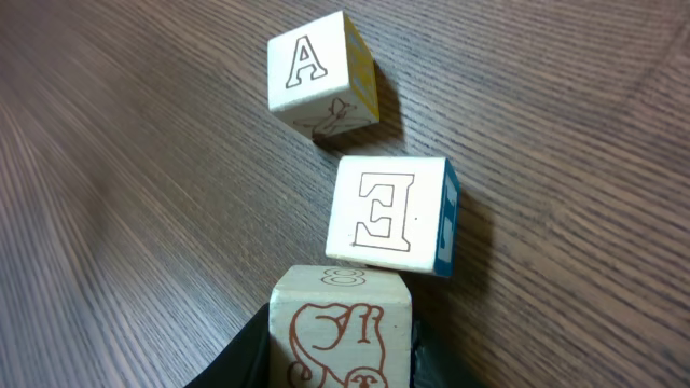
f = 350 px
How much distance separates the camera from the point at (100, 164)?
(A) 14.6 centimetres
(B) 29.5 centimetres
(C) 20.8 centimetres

(C) 20.8 centimetres

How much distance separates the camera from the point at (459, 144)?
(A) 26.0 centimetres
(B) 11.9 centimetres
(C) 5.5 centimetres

(B) 11.9 centimetres

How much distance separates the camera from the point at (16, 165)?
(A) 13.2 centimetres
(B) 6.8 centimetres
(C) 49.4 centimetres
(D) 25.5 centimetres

(D) 25.5 centimetres

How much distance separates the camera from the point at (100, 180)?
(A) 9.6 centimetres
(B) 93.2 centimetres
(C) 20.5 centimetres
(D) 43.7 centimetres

(C) 20.5 centimetres

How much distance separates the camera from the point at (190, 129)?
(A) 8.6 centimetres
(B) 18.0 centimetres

(B) 18.0 centimetres

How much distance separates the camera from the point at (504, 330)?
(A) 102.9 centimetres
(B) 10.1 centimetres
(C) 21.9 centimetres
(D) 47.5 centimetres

(B) 10.1 centimetres

